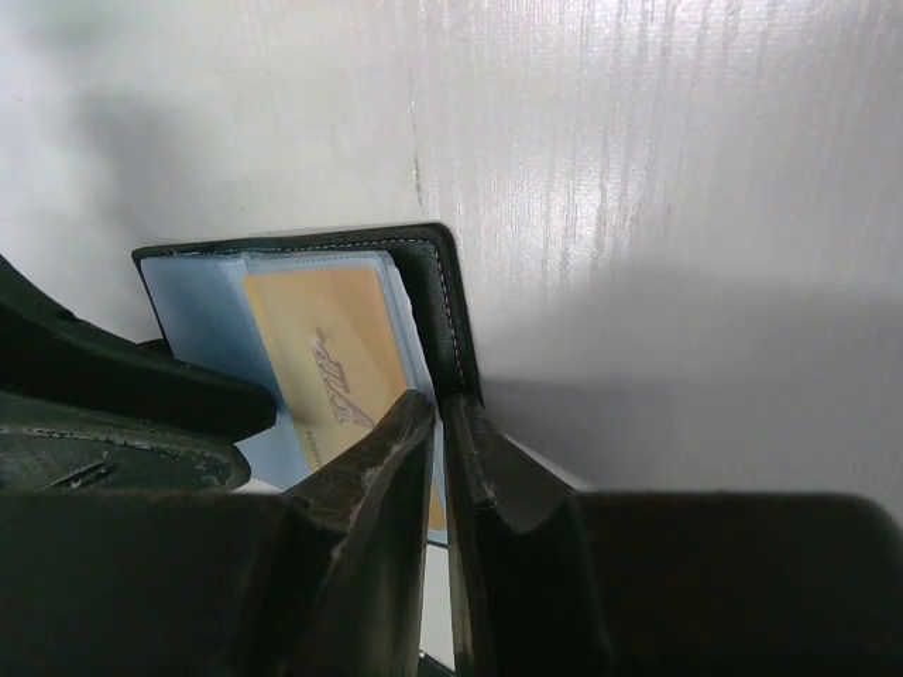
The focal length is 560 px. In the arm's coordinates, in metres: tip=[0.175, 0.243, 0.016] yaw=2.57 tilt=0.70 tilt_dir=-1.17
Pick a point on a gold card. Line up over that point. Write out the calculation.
Gold card: at (325, 327)
Where the gripper would land: (441, 400)
Error right in the image ≈ -0.038 m
Error up in the image ≈ 0.013 m
Image right, in the arm's axes = (cos(yaw), sin(yaw)) = (cos(2.57), sin(2.57)) = (-0.841, 0.541)
Image up, in the arm's axes = (-sin(yaw), cos(yaw)) = (-0.541, -0.841)
Move = error right × image right + error up × image up = -0.038 × (-0.841, 0.541) + 0.013 × (-0.541, -0.841) = (0.025, -0.031) m
Target = tip + move = (0.175, 0.243) + (0.025, -0.031) = (0.200, 0.212) m
Distance to move = √(0.025² + (-0.031)²) = 0.040 m
Lined up to begin with (within 0.02 m)? 0.040 ≥ 0.02, so no
